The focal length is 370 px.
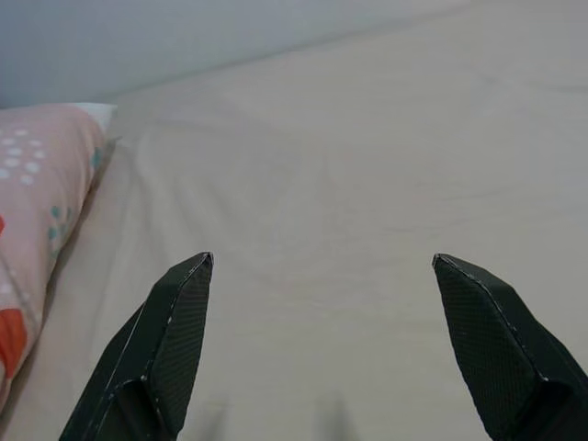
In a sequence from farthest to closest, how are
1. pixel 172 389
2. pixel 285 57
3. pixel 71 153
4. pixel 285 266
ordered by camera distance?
pixel 285 57 > pixel 71 153 > pixel 285 266 > pixel 172 389

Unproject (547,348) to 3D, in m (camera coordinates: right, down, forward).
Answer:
(0.048, 0.025, 0.070)

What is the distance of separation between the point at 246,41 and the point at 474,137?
23.92 inches

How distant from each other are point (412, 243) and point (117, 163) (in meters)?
0.460

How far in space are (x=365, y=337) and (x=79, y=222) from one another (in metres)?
0.405

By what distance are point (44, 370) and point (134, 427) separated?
0.356 meters

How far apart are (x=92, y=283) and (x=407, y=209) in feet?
1.142

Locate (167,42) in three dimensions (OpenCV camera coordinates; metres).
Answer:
(-0.281, -0.388, 0.837)

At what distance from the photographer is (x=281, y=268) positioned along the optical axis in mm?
355

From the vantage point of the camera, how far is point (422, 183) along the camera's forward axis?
39.6cm

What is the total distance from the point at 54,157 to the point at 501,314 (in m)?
0.527

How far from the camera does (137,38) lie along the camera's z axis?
2.723 ft

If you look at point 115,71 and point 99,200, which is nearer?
point 99,200

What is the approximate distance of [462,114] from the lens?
46.5cm

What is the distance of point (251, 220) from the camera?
1.372 feet

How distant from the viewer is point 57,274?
1.418ft

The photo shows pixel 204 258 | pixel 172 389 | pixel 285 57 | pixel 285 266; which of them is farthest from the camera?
pixel 285 57

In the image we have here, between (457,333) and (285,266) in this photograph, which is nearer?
(457,333)

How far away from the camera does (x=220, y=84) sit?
81.6 cm

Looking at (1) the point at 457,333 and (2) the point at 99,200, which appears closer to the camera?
(1) the point at 457,333

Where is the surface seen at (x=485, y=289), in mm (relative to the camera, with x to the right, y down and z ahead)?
(45, 17, 85)

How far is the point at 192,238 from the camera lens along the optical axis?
424 mm

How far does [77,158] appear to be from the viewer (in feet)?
1.649
